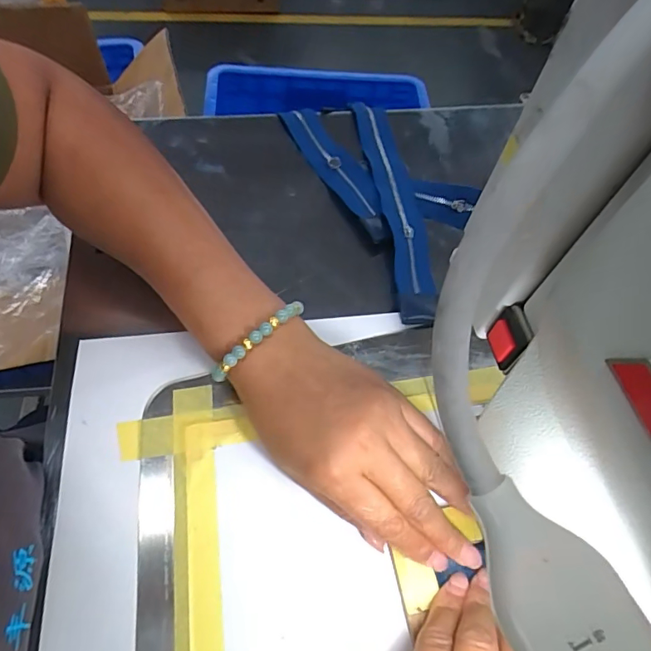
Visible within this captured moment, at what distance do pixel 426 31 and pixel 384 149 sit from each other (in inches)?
83.78

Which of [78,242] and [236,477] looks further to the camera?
[78,242]

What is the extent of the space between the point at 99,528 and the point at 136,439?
0.165 ft

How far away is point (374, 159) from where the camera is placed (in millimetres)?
411

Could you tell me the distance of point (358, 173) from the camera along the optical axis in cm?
40.2

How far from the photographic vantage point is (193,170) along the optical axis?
39.7 cm

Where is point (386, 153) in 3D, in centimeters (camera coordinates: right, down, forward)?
(5.4, -15.2, 41.3)

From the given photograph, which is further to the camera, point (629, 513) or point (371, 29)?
point (371, 29)

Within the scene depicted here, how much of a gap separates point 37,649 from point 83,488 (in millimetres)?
75

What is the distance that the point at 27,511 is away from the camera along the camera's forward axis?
0.209m

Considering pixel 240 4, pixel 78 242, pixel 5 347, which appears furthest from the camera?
pixel 240 4

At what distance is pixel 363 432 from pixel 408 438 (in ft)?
0.109

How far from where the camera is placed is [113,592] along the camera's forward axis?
0.244 meters

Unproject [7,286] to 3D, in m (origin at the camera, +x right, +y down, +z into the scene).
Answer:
(-0.315, -0.039, 0.463)

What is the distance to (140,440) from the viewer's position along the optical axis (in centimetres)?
28.0

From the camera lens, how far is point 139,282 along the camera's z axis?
1.185 ft

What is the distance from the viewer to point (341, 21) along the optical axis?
2147 mm

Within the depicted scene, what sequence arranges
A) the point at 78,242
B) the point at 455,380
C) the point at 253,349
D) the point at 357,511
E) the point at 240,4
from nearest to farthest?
the point at 455,380
the point at 357,511
the point at 253,349
the point at 78,242
the point at 240,4

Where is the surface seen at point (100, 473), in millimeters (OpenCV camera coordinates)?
(-129, 85, 269)

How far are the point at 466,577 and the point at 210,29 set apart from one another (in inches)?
98.29

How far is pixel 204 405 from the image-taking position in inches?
11.60

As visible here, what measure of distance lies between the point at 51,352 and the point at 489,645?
45.4cm

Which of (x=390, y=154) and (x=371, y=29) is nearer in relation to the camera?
(x=390, y=154)
